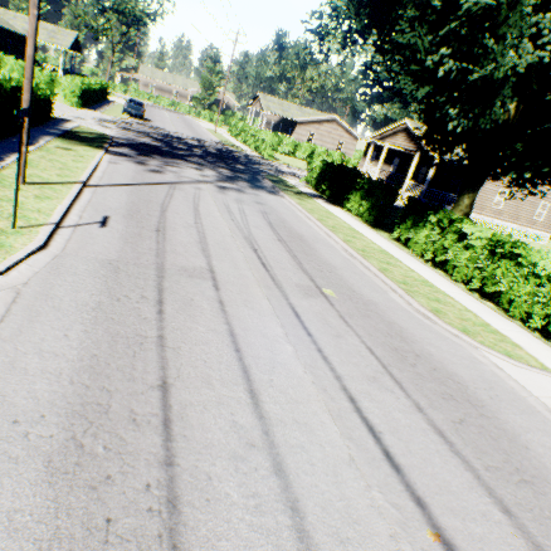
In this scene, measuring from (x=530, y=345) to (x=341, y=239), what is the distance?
6.94 m

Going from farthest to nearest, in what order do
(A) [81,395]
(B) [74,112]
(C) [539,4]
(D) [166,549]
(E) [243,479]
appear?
1. (B) [74,112]
2. (C) [539,4]
3. (A) [81,395]
4. (E) [243,479]
5. (D) [166,549]

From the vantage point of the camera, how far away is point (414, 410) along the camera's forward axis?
624cm

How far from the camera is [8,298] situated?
18.9ft

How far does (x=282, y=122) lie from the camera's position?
2537 inches

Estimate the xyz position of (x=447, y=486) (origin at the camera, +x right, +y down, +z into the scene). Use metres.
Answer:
(2.05, 2.52, 4.97)

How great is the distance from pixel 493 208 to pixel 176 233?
3218cm

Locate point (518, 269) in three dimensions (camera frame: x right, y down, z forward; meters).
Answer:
(7.31, -0.20, 12.30)

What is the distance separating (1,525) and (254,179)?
22092mm

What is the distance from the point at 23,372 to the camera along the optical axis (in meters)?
4.56

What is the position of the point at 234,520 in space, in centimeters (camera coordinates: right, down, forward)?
(-38, 222, 374)

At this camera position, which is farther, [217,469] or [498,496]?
[498,496]

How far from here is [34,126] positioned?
18.3m

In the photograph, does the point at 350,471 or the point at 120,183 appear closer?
the point at 350,471

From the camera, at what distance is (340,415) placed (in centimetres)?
560

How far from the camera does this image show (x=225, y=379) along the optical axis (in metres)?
5.58

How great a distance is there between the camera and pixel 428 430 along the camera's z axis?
5.88m

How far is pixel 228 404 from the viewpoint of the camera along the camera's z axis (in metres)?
5.13

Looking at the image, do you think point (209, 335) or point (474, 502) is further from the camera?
point (209, 335)

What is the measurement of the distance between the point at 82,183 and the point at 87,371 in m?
8.96

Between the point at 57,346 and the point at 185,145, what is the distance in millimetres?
26864

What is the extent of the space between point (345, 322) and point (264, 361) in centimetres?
279

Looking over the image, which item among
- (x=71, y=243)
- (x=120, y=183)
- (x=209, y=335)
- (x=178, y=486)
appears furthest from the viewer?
(x=120, y=183)
